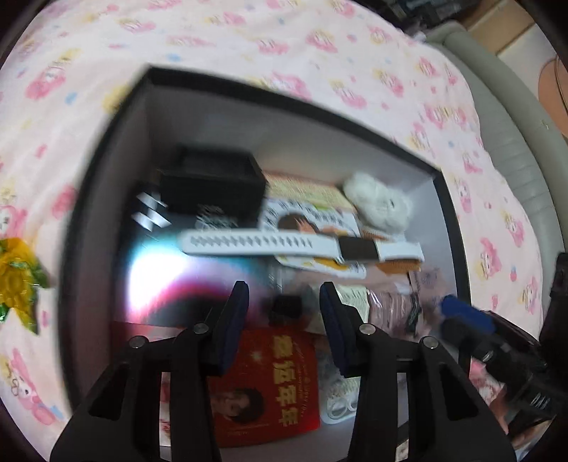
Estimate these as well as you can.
**Question:** How far is the white plush toy @ [380, 206] from me, looking through this camera (cm)?
**Answer:** 19.8 cm

**Question:** Quick one: depth of the white watch @ [266, 243] (cm)?
**Answer:** 14.0 cm

**Question:** What distance is the surface at [421, 317] from the camera at (cm)?
**Answer:** 16.2 cm

**Question:** Camera-to-small black case @ [213, 181] range (cm)?
**Answer:** 12.1 cm

**Question:** Compare the depth of the red booklet @ [270, 377] and the surface at [390, 274]. Which is farther?
**Answer:** The surface at [390, 274]

**Question:** Check: the surface at [283, 409] nearer than 9 cm to camera? Write 1 for yes and 0 for no.
**Answer:** 0

**Question:** In the actual world, the surface at [176, 322] is how far from the black open box @ [283, 100] (cm)?
**Answer:** 15.4 cm

**Question:** Quick one: depth of the black open box @ [283, 100] (cm)?
**Answer:** 12.4 cm

